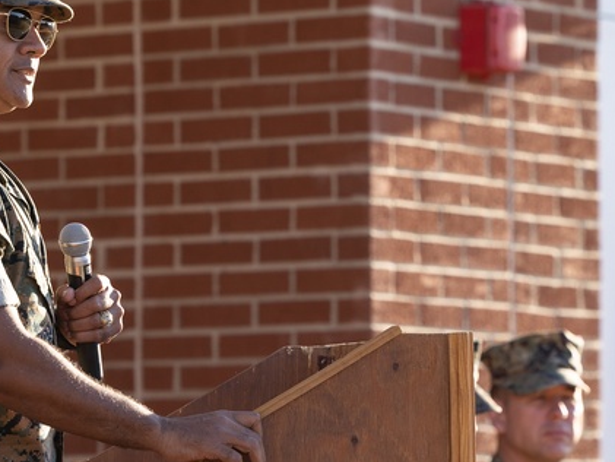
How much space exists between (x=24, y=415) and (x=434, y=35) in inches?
241

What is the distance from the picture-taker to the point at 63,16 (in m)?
7.91

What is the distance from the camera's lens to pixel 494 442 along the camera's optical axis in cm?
1379

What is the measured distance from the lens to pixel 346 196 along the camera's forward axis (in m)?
13.2

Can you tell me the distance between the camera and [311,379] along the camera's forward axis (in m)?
7.43

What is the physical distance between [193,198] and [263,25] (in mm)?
533

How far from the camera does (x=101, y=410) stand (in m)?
7.24

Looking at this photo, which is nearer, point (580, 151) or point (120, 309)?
point (120, 309)

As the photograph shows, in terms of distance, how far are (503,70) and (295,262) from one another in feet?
3.08

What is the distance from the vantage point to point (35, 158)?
543 inches

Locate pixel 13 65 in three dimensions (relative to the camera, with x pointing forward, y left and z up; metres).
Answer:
(7.89, 0.49, 0.28)

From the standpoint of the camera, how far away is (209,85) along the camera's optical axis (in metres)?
13.5

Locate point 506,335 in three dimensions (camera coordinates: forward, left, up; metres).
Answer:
(13.71, -0.58, -0.30)

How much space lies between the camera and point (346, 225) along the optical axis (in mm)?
13166

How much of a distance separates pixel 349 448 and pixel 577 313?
6782 mm

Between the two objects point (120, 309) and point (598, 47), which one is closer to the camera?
point (120, 309)

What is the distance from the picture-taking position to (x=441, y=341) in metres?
7.52

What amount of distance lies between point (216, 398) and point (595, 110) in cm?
628

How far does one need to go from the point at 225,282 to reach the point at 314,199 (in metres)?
0.37

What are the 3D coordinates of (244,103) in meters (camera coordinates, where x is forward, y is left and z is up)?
(13.45, 0.18, 0.37)

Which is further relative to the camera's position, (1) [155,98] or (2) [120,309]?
(1) [155,98]
